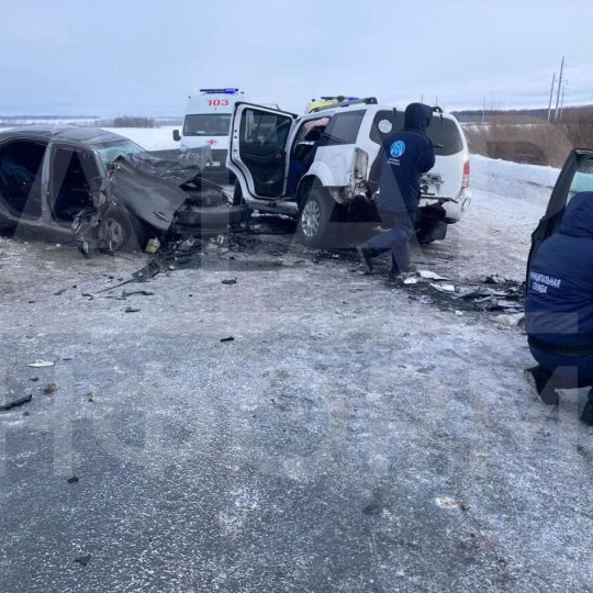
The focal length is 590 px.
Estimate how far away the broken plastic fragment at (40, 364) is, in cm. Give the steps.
Edges: (27, 364), (54, 364)
Actual span ≈ 21.2 cm
Span in pixels = 54 − 27 = 27 px
Depth = focal length × actual span ÷ span in pixels = 590 × 21.2 ÷ 27 = 463.3 cm
